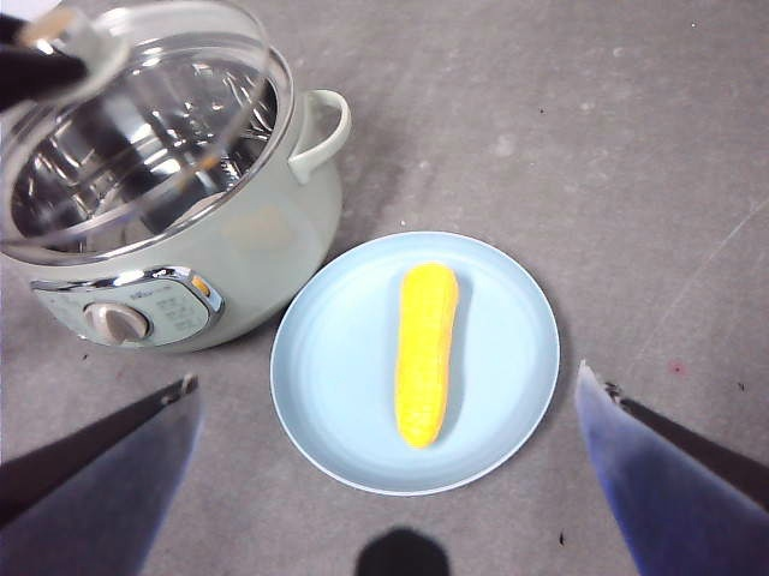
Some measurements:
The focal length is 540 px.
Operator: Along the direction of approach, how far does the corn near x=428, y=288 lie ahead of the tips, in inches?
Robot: 9.3 in
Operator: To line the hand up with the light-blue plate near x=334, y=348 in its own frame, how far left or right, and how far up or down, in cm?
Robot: 4.4 cm left / 11.8 cm down
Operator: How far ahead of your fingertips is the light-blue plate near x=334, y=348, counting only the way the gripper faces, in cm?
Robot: 24.6 cm
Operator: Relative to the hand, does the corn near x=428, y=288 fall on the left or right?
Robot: right
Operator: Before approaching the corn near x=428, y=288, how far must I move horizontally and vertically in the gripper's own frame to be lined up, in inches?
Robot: 1.0 in right / 2.6 in down
